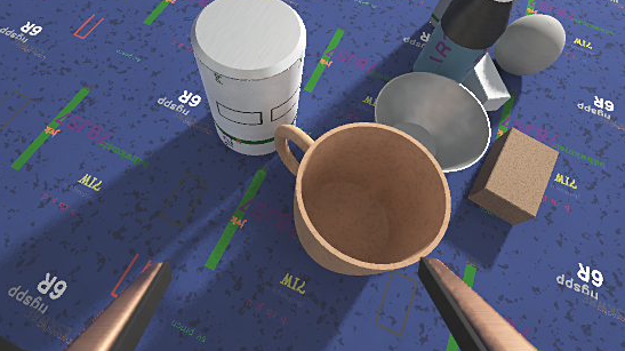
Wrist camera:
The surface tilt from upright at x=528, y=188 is 90°.
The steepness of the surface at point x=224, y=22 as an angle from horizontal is 0°.
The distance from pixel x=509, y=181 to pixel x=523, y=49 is 13.6 cm.
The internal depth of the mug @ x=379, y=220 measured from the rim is 8.2 cm.
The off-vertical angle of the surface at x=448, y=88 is 16°.
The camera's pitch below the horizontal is 66°.
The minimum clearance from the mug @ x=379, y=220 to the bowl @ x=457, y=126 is 0.7 cm.
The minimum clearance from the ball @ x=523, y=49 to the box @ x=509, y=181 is 7.4 cm.
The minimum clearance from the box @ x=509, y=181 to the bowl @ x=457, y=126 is 2.5 cm.
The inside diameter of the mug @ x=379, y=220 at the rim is 8.8 cm.
